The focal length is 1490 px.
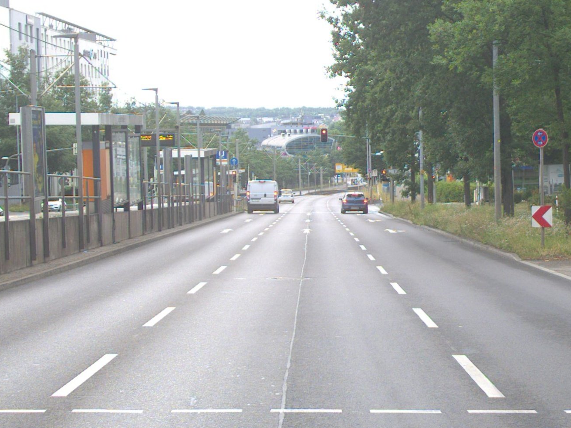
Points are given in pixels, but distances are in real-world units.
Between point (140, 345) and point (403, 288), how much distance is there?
1010 centimetres

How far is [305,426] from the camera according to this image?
396 inches

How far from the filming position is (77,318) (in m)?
18.5

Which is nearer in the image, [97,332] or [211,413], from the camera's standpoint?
[211,413]

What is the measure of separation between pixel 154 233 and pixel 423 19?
11.2 metres

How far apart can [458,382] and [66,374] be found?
3.38 metres

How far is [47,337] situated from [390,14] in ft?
100.0

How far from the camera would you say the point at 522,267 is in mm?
30921

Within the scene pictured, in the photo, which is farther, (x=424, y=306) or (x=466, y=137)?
(x=466, y=137)

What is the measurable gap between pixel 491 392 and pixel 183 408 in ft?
8.32

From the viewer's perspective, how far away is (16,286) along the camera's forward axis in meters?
23.9

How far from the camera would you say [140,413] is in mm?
10657

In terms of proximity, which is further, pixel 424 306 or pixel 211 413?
pixel 424 306

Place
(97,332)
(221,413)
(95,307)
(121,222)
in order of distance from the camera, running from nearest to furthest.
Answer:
(221,413), (97,332), (95,307), (121,222)

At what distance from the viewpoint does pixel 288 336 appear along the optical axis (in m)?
16.2

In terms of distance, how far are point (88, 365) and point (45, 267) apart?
597 inches

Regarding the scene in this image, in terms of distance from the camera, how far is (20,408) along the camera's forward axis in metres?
11.0

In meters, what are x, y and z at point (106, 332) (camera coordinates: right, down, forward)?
(-2.00, 1.32, 16.77)

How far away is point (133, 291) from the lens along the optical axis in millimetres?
23881

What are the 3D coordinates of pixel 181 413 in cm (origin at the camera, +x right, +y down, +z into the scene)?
(-74, 141, 1065)

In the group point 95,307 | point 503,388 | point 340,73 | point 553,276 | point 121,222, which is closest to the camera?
point 503,388

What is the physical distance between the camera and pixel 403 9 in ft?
144

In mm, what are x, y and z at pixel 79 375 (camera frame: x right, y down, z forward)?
(-1763, 1378, 12822)
